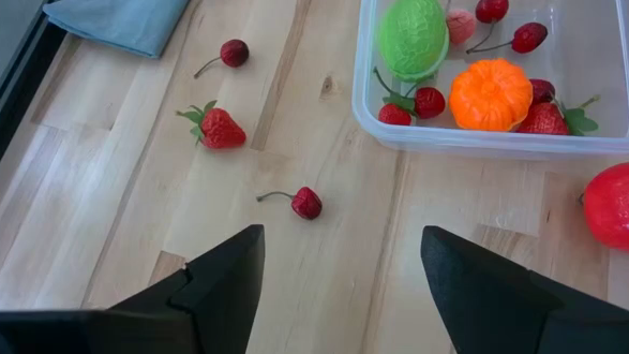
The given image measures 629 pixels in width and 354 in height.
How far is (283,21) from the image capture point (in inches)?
12.54

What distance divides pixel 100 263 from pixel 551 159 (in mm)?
354

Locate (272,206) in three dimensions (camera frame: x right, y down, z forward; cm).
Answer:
(-3.2, 2.3, 26.9)

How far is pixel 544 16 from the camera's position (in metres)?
0.29

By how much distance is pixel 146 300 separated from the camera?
6.0cm

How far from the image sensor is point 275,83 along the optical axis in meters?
0.30

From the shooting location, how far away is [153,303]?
0.197 feet

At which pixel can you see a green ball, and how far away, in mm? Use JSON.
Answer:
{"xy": [414, 32], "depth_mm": 241}

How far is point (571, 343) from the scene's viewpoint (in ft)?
0.17

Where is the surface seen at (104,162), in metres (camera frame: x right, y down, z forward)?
(-0.183, -0.013, 0.300)

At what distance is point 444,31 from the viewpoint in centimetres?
24.8

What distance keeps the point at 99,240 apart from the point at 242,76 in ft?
0.60

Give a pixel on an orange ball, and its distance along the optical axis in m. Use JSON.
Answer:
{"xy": [491, 93], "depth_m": 0.230}

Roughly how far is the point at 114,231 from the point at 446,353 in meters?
0.27

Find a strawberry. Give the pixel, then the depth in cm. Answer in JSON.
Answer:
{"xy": [219, 128], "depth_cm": 26.6}

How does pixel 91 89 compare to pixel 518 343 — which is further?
pixel 91 89

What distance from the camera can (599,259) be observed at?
0.749ft

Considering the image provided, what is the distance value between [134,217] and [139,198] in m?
0.01

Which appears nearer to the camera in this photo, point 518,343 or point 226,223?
point 518,343

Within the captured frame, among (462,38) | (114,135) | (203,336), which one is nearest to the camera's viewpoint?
(203,336)
